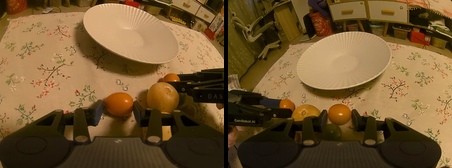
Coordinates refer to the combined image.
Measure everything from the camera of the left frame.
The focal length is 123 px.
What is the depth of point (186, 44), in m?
0.34
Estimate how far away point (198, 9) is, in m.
1.17
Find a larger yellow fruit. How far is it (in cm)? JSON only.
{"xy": [163, 96], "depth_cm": 15.7}
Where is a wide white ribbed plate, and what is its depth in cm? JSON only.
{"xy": [105, 16], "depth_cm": 26.4}
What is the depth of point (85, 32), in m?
0.25
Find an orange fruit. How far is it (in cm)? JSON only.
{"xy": [119, 104], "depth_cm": 14.4}
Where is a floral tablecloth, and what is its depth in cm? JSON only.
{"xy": [39, 54], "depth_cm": 18.2}
